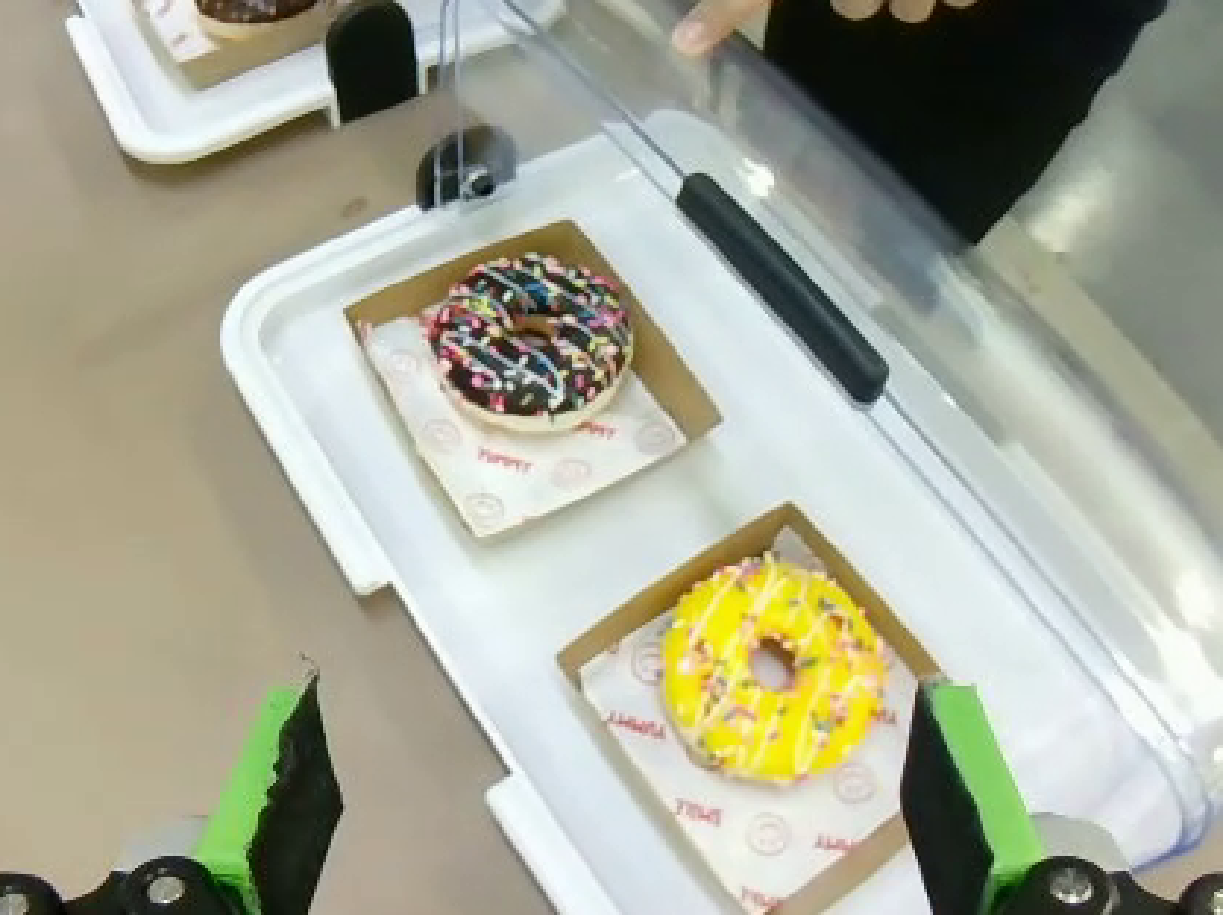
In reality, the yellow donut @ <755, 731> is 9.2 cm wide.
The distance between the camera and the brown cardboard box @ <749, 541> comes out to 45.5 cm.
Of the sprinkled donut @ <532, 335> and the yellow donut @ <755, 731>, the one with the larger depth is the sprinkled donut.
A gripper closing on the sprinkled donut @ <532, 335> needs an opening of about 9.5 cm.
